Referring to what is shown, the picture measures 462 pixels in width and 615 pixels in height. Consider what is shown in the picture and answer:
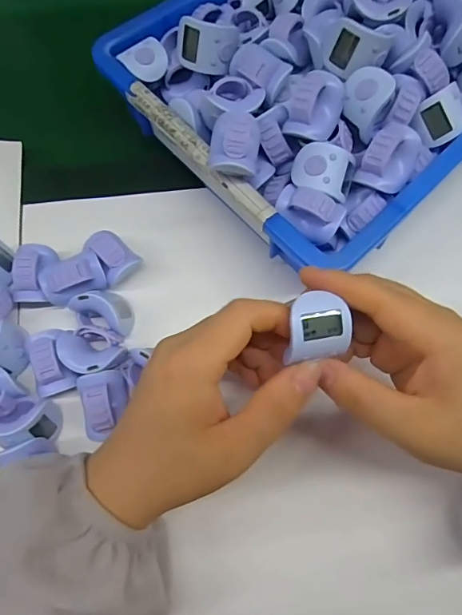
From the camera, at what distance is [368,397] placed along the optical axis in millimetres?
208

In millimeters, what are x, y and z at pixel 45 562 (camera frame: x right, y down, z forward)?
(-80, 109, 190)

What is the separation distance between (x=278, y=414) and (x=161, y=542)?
11.4cm

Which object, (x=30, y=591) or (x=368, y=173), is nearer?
(x=30, y=591)

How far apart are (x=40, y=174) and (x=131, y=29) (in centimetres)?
144.7

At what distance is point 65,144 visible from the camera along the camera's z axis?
1.550m

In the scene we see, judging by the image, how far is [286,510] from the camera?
0.914ft

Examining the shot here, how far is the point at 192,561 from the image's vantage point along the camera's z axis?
263 mm

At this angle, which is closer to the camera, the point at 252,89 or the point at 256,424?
the point at 256,424

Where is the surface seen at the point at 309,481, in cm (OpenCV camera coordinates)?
(5.0, 11.1, 28.3)

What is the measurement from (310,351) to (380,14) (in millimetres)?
230

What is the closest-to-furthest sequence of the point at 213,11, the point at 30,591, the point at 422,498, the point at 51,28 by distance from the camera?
the point at 30,591, the point at 422,498, the point at 213,11, the point at 51,28

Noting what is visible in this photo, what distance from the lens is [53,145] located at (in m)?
1.568

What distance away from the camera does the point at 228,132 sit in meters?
0.253

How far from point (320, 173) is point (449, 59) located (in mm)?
128

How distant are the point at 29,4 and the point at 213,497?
4.903 ft

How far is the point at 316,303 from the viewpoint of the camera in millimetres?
213

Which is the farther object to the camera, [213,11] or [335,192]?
[213,11]

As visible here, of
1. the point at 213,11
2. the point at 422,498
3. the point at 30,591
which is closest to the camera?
the point at 30,591

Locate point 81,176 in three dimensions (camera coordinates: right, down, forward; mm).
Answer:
(-549, -479, 1629)

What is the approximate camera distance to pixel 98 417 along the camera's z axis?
0.267 meters

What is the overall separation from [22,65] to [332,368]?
1519 millimetres

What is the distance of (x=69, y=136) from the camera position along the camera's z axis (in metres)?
1.534
